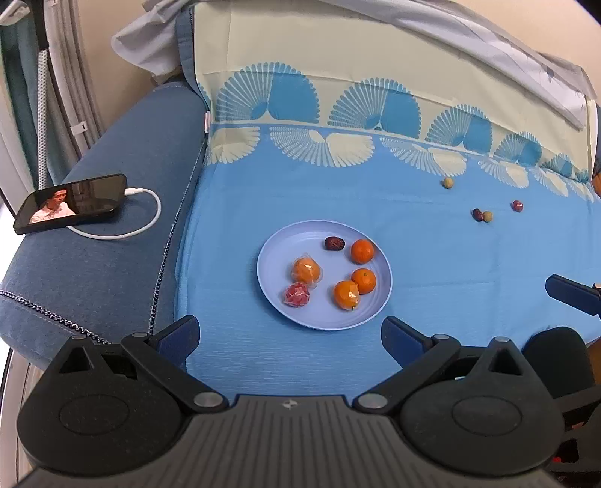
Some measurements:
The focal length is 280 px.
Which is nearest the camera out of the spot at pixel [309, 103] and the spot at pixel [426, 350]?
Going with the spot at pixel [426, 350].
How far does the camera sit from the spot at pixel [262, 349]?
Maybe 34.6 cm.
how far away is the spot at pixel [165, 276] from the camera in this shot
About 36.7 cm from the camera.
How far back from the lens is the spot at pixel [77, 234]?
The camera is 24.7 cm from the spot at pixel [77, 234].
Depth reading at the spot at pixel [446, 356]?
The camera is 7.8 cm from the spot at pixel [446, 356].
